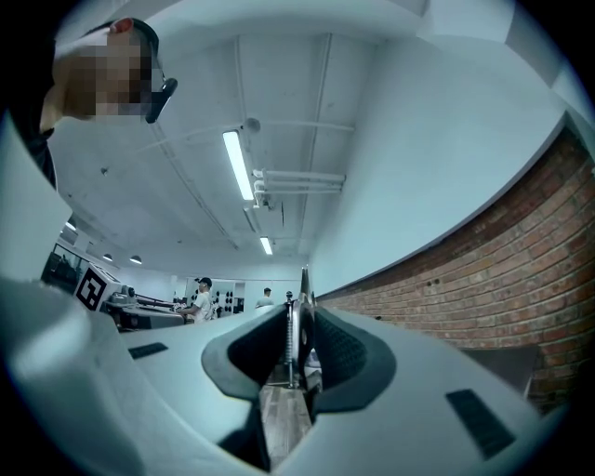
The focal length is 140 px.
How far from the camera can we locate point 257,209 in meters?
2.39

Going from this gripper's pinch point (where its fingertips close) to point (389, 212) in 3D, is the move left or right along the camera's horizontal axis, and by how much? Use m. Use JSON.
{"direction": "right", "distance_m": 0.721}

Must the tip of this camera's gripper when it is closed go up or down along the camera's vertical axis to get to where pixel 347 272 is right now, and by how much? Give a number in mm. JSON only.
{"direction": "down", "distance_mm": 407}

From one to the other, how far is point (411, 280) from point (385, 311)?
1.569 feet

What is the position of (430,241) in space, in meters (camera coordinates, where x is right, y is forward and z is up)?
(0.754, 0.642, -0.013)

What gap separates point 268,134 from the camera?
169.4cm

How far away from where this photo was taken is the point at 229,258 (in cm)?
497.4

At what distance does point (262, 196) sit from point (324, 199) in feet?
3.94

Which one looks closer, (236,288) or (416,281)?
(416,281)

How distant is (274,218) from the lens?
265.1cm

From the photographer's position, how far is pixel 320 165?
2002 millimetres

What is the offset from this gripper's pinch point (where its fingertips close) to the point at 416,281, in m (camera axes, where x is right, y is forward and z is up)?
(0.872, 0.741, -0.261)

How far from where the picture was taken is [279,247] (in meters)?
4.82

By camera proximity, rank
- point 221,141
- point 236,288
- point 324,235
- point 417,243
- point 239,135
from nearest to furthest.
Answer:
point 417,243 → point 239,135 → point 221,141 → point 324,235 → point 236,288

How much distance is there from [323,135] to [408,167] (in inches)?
50.11

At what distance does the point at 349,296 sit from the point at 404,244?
4.801 feet

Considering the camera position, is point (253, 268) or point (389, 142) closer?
point (389, 142)

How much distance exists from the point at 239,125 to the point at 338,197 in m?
1.71

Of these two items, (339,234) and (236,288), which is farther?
(236,288)

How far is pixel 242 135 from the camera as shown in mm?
1604

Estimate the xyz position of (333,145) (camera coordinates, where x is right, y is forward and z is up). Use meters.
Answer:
(0.450, 1.707, 1.294)

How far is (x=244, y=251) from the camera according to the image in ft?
16.90

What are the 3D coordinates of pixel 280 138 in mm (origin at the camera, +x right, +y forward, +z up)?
(-295, 1762, 1459)

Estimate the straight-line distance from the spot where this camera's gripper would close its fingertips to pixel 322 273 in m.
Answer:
3.23

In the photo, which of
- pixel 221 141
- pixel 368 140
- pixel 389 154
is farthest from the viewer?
pixel 221 141

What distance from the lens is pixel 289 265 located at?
5042mm

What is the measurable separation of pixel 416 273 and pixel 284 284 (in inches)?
172.35
